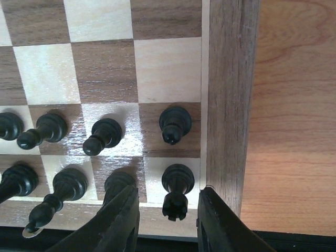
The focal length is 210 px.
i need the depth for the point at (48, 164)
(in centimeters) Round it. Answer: 12 centimeters
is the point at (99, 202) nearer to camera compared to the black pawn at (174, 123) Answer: No
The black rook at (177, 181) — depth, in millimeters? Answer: 103 millimeters
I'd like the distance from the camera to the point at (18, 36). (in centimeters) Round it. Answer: 10 centimeters
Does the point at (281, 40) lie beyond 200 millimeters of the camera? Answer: No
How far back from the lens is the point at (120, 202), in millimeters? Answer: 75 millimeters
